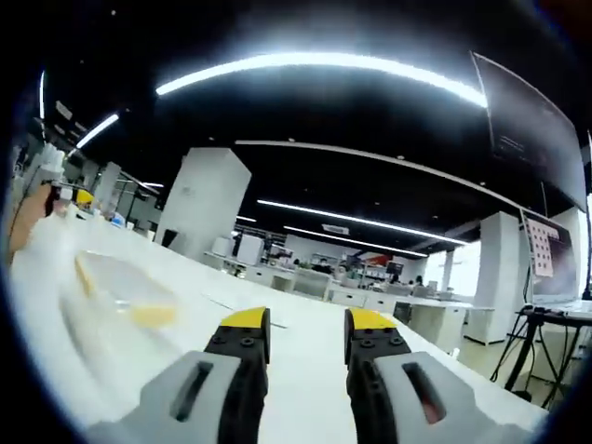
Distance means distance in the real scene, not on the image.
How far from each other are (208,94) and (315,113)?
5.085ft

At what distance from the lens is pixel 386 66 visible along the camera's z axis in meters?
1.19

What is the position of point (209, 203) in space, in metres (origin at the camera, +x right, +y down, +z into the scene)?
(-1.431, -0.311, 3.045)

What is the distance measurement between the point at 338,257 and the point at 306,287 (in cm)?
284.3

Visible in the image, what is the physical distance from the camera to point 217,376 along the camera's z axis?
46mm

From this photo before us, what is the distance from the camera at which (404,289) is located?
327.0 centimetres

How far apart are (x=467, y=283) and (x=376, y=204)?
329.6 centimetres

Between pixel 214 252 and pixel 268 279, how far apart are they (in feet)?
3.21

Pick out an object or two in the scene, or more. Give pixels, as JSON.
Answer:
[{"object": "power strip", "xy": [235, 310]}, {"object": "table", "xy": [305, 305]}, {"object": "yellow latch", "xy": [152, 316]}]

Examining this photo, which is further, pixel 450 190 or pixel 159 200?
pixel 159 200

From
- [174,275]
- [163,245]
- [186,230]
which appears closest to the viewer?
[174,275]

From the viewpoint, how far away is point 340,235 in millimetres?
4982

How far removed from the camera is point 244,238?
107.40 inches

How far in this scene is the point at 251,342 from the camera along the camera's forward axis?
0.07 m

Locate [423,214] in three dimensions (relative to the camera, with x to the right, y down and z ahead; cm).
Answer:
(281.6, -17.6, 369.2)

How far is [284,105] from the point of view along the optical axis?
223.0 centimetres

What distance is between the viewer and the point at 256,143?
3034 millimetres

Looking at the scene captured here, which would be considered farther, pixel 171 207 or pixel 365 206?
pixel 365 206
